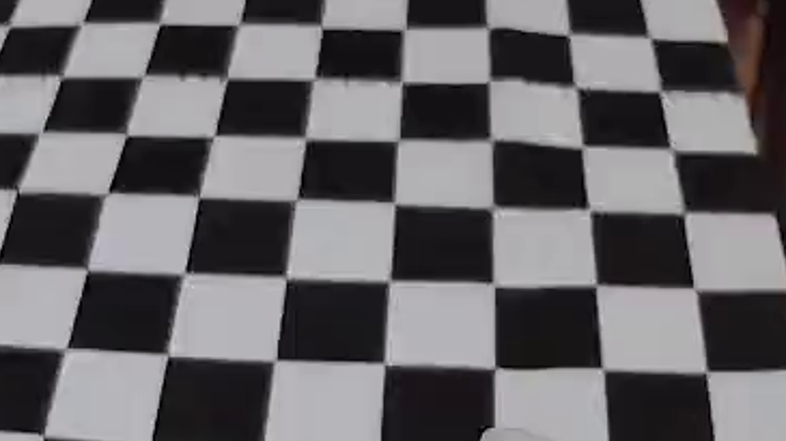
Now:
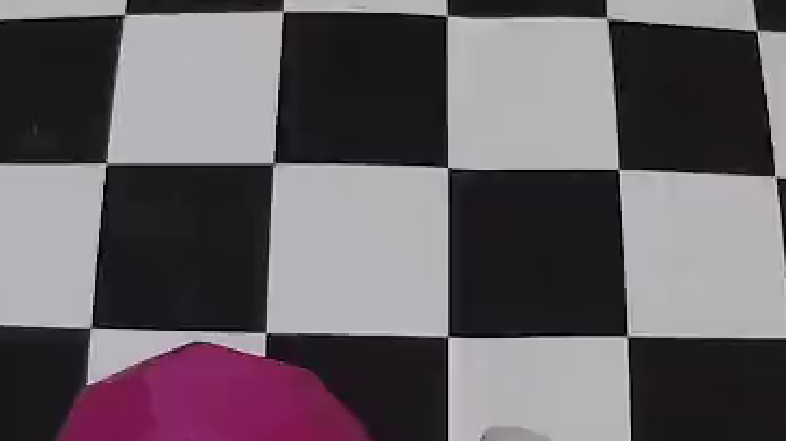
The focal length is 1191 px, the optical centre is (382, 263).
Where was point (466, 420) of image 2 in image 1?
out of view
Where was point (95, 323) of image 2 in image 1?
out of view
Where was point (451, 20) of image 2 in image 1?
out of view
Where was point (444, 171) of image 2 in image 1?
out of view
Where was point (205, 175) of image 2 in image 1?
out of view
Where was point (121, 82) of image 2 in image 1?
out of view
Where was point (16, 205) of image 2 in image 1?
out of view
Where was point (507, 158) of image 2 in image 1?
out of view
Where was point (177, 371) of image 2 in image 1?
out of view
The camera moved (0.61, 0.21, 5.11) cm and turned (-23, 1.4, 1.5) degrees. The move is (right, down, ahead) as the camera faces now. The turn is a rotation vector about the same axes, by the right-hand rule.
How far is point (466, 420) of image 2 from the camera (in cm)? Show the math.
Match in image 1: out of view, so can't triangulate
Depth by eye ≈ 12.8 cm
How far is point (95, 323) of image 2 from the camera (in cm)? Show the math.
Match in image 1: out of view, so can't triangulate
Depth by eye ≈ 13.1 cm
